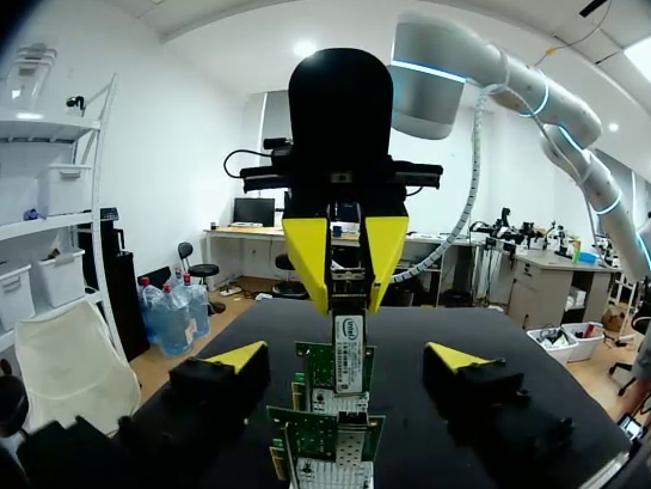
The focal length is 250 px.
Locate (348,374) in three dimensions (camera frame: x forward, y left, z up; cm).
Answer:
(9.0, -0.8, -5.2)

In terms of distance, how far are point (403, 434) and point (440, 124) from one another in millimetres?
370

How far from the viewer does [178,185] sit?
7.196ft

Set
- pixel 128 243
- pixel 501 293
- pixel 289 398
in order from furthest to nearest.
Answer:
pixel 501 293, pixel 128 243, pixel 289 398

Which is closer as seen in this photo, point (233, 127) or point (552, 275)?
point (552, 275)

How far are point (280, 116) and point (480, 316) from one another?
10.923 feet

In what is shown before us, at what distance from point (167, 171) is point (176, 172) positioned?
0.378ft

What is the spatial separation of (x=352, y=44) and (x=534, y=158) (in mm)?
2598

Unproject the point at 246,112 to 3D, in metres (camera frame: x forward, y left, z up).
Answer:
(3.145, 1.160, 1.886)

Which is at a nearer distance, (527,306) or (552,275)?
(552,275)

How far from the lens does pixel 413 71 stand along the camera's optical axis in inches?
8.40

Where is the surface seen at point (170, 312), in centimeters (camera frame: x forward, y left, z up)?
(142.3, 106.0, -44.5)

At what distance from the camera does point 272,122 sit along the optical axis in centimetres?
309.6

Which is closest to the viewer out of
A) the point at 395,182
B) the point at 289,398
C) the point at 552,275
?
the point at 395,182

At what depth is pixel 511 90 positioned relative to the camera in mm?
213

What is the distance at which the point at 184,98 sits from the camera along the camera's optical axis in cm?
198.3

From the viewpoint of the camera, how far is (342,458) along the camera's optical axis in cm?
10.6

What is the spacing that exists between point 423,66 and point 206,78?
3.02 m

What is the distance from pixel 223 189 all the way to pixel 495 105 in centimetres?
365.5

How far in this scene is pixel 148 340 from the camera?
1.47 metres

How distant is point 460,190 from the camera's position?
270.6 centimetres

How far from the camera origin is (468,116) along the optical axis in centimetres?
256.4

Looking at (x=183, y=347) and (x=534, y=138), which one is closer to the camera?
(x=183, y=347)
